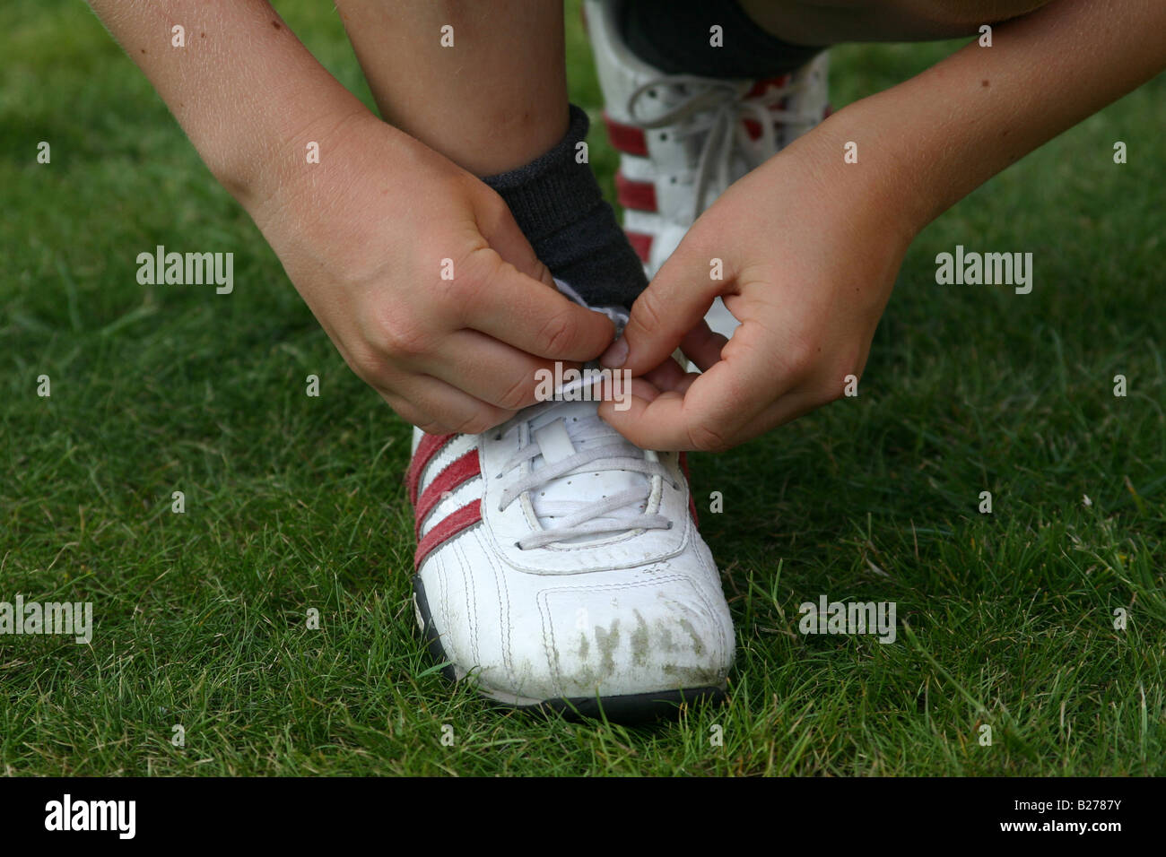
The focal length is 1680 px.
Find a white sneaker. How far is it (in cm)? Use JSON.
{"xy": [566, 567], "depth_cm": 48.6}
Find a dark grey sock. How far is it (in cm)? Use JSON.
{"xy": [572, 220], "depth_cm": 52.7}
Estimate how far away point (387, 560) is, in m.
0.55
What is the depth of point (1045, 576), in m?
0.52
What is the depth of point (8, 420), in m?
0.63
